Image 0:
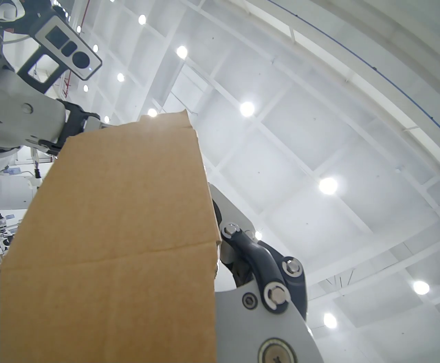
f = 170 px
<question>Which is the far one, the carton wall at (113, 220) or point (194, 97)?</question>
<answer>point (194, 97)</answer>
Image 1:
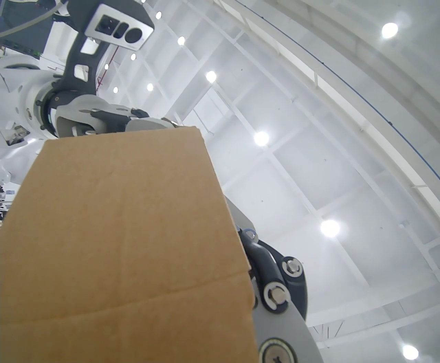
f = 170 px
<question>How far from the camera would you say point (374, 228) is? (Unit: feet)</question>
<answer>13.7</answer>
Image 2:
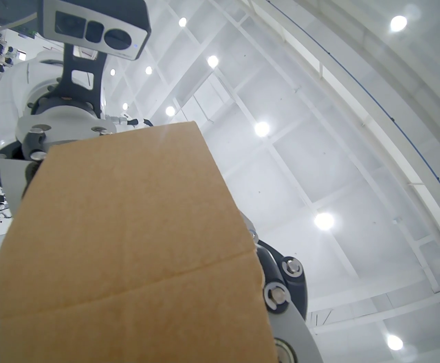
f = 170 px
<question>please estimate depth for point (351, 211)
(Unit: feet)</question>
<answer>14.6</answer>
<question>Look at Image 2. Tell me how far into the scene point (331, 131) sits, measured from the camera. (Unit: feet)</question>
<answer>14.3</answer>
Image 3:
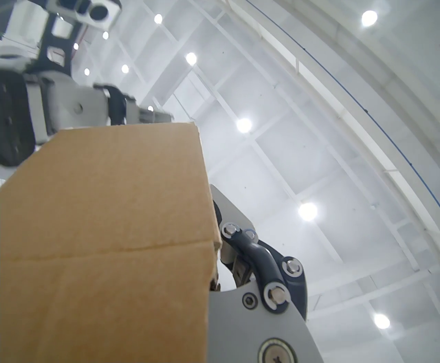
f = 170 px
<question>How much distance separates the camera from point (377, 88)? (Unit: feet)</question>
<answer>11.6</answer>
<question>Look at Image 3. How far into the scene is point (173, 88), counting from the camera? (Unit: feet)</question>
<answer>20.1</answer>
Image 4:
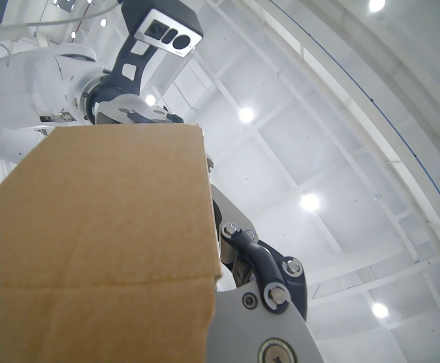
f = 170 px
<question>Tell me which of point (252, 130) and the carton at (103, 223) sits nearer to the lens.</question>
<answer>carton at (103, 223)</answer>
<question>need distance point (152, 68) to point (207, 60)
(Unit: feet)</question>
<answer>6.6</answer>
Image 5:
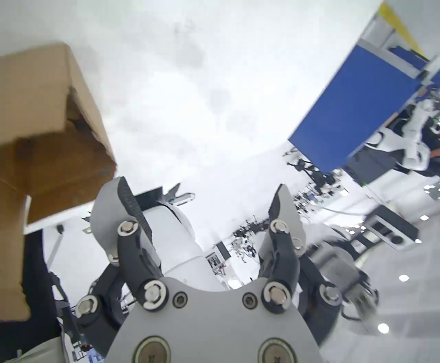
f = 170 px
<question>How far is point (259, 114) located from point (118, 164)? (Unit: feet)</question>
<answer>1.0</answer>
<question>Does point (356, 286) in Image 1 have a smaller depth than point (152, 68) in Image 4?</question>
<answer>yep</answer>
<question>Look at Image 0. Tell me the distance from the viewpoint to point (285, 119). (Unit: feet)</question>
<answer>15.8</answer>
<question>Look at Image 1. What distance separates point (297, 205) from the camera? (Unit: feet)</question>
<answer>17.5</answer>
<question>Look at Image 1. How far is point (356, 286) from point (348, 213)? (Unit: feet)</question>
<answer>7.5</answer>
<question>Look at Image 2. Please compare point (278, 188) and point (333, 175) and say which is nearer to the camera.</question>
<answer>point (333, 175)</answer>
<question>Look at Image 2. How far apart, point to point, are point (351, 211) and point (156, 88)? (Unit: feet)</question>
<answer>26.0</answer>
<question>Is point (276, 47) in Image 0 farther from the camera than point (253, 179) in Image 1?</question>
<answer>nope</answer>
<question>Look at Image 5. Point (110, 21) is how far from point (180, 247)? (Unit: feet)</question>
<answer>1.5</answer>
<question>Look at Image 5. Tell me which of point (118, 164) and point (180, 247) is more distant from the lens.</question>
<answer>point (180, 247)</answer>
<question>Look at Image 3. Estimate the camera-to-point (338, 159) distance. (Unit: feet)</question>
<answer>14.7</answer>
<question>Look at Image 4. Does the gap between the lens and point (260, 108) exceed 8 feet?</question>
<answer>yep</answer>
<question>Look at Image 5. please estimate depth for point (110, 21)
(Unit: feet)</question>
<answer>0.4</answer>
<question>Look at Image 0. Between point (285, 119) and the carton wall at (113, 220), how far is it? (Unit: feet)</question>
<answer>18.3</answer>
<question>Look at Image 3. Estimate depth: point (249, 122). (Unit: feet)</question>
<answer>17.8</answer>
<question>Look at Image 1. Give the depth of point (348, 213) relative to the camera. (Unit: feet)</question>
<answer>14.7</answer>
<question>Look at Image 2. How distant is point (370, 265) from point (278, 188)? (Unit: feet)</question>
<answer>11.0</answer>
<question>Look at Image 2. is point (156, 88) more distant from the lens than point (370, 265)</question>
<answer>yep</answer>
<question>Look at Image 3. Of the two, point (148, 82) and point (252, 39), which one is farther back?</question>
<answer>point (148, 82)</answer>
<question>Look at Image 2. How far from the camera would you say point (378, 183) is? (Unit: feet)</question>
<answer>13.2</answer>
